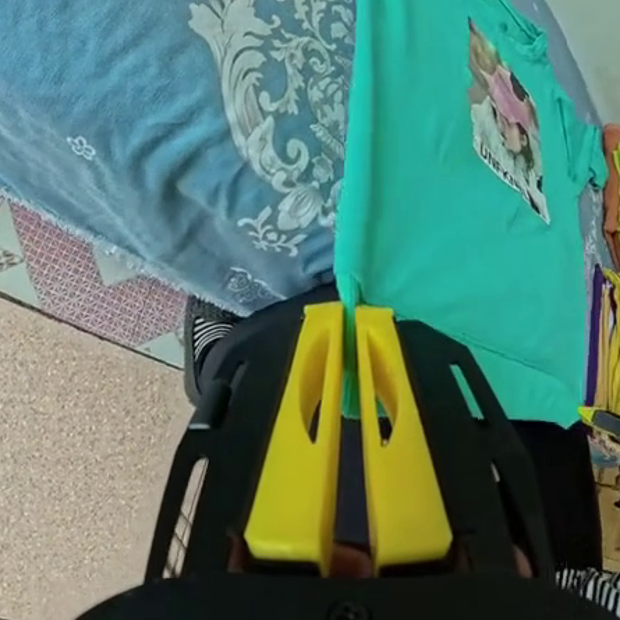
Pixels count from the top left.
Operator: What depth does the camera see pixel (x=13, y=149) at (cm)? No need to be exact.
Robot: 27 cm.
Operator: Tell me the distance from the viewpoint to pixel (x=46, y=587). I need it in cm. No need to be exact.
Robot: 63 cm.
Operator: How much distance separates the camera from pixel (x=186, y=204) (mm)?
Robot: 317 mm.
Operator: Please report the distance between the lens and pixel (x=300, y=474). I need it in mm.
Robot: 72 mm.
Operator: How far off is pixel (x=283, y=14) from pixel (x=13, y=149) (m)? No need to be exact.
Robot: 0.26 m.
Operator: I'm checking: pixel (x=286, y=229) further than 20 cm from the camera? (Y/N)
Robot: Y.
